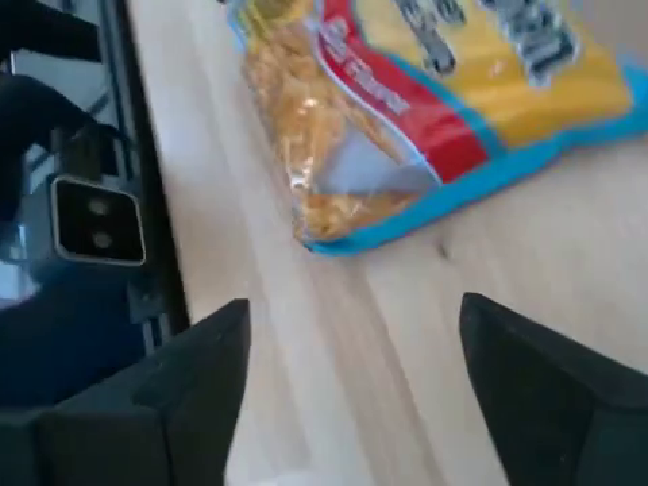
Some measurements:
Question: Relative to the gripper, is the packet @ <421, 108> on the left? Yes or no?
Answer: No.

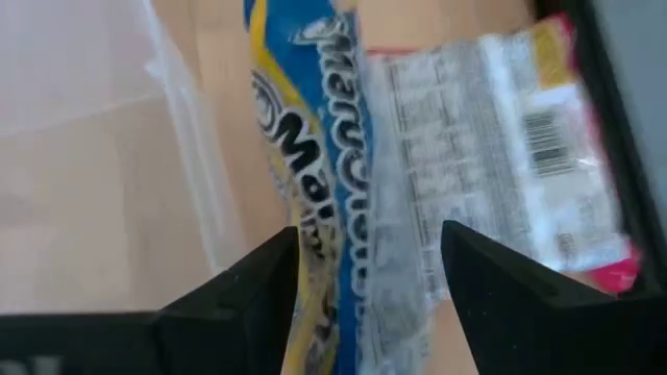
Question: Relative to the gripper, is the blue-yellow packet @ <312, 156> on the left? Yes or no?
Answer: Yes.

